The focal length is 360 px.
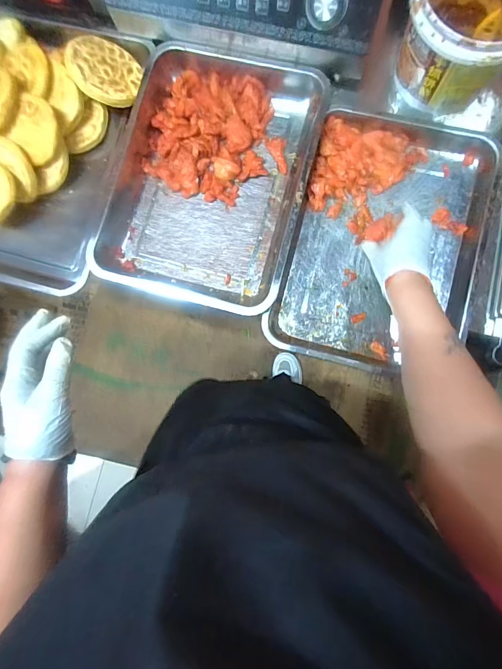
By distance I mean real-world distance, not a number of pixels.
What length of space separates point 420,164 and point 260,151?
0.26 m

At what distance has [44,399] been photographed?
357mm

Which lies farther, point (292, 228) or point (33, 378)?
point (292, 228)

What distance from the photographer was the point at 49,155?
58.2 cm

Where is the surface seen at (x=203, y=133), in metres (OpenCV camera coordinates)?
(-0.078, -0.331, 0.580)

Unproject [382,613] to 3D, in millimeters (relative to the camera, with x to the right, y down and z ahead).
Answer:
(56, 119, 158)

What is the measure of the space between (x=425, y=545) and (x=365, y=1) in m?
0.62

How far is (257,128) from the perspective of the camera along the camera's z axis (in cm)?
58.2

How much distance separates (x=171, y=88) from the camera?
0.59 m

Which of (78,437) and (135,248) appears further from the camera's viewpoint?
(78,437)

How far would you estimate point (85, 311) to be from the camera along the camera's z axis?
5.044ft

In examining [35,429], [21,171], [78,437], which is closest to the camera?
[35,429]

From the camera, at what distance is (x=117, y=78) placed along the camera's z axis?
0.59m

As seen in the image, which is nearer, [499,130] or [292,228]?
[292,228]

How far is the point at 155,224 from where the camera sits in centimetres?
59.6

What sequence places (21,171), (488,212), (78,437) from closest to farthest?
(488,212) < (21,171) < (78,437)

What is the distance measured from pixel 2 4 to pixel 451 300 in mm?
943

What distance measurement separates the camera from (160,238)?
23.31 inches

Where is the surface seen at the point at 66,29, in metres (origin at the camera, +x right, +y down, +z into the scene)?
(-0.342, -0.567, 0.654)

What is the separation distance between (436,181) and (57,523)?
2.230 feet

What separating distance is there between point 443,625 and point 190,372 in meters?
1.28

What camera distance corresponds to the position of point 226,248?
57.9 cm

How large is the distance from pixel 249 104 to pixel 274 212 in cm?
18.1
